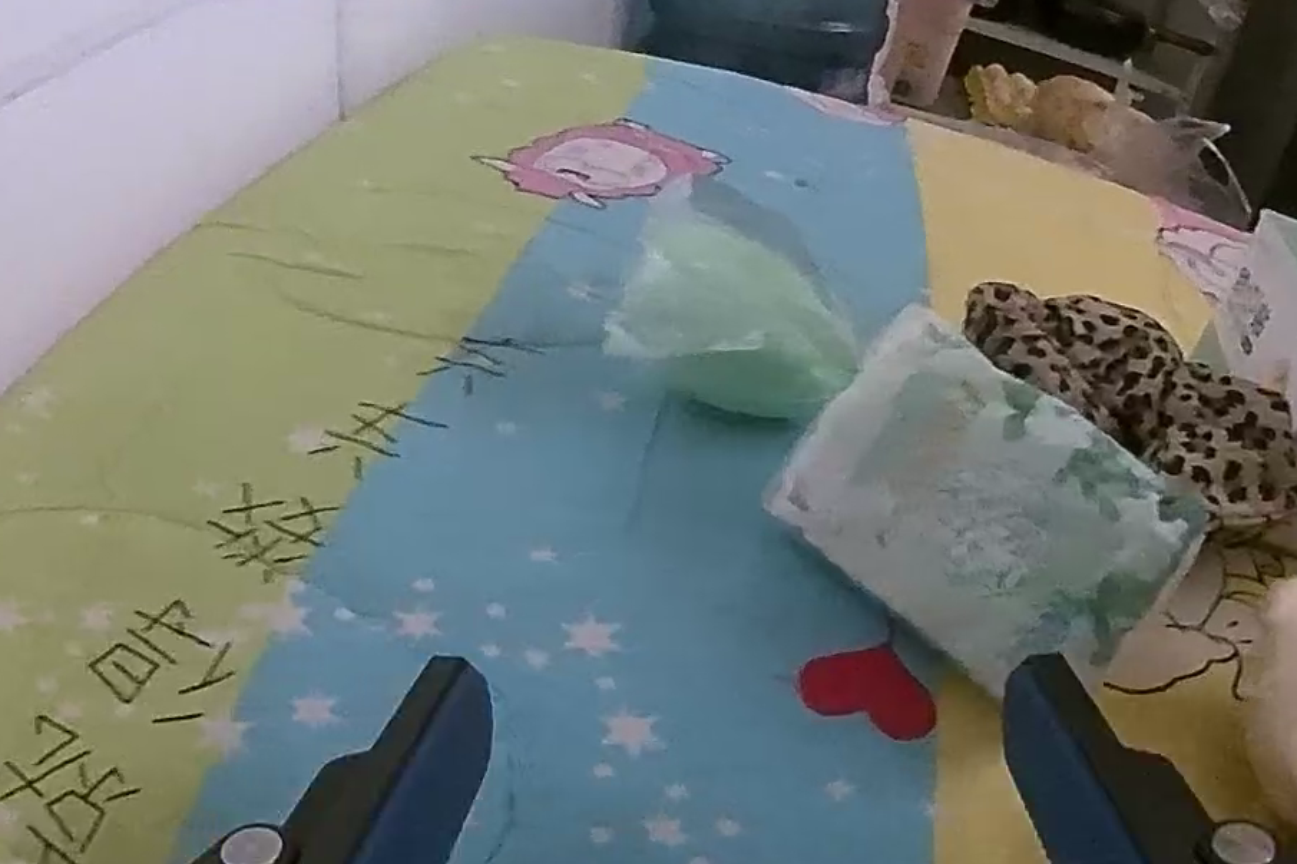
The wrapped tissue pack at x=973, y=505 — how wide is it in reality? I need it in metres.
Around 0.052 metres, I'd say.
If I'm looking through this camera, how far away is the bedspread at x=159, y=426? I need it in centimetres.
18.3 centimetres or so.
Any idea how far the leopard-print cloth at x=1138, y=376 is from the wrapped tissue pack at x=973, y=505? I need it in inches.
Roughly 3.6 inches in a straight line.
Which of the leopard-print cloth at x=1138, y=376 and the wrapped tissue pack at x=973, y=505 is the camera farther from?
Looks like the leopard-print cloth.
